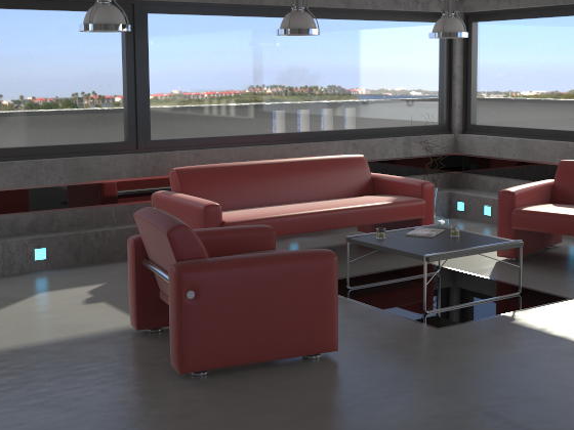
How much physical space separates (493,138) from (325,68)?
2.22 m

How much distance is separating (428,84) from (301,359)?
6250 mm

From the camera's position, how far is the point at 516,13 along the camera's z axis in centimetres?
1042

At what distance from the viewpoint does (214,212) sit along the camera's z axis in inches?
300

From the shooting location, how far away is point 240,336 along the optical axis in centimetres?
536

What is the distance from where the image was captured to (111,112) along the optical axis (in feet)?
29.1

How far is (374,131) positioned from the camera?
1066 centimetres

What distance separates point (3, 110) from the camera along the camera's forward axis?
8.30 metres

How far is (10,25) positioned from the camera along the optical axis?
27.0 feet

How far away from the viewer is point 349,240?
24.1 feet

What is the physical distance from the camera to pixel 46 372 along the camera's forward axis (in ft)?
17.9

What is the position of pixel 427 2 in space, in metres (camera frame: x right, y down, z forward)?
(1.68, -2.54, 10.74)

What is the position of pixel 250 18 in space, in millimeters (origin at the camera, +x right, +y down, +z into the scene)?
(-388, -2091, 9603)

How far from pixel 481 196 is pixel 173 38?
4005 millimetres

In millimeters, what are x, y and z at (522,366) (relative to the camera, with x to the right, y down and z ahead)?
(1409, 903, 5473)

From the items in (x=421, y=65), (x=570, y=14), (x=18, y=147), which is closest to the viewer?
(x=18, y=147)

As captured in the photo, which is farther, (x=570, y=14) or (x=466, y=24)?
(x=466, y=24)

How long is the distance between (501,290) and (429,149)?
299 centimetres

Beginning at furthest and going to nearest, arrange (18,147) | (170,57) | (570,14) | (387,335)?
(570,14) → (170,57) → (18,147) → (387,335)

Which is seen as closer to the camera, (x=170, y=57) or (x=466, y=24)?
(x=170, y=57)

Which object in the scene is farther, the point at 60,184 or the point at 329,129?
the point at 329,129

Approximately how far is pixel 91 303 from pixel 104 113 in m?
2.47

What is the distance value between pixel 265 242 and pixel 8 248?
279cm
